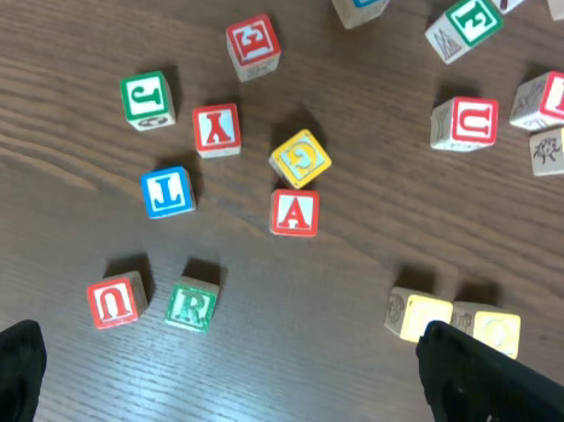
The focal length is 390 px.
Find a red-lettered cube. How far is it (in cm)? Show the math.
Location: (216, 119)
Edges: (214, 106), (220, 155)
Apparent span = √((220 − 214)² + (155 − 106)²) = 49 px
True span ≈ 3.3 cm
Distance from the camera = focal length × true span / apparent span = 390 × 3.3 / 49 = 26.3 cm
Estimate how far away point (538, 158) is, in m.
0.28
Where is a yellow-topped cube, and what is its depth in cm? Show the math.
Location: (300, 160)
Edges: (280, 175), (319, 145)
Apparent span = √((319 − 280)² + (175 − 145)²) = 49 px
True span ≈ 3.3 cm
Distance from the camera = focal length × true span / apparent span = 390 × 3.3 / 49 = 26.3 cm
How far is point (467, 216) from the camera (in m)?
0.29
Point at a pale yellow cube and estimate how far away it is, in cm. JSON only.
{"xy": [489, 324], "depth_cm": 25.5}
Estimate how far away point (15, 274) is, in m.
0.29
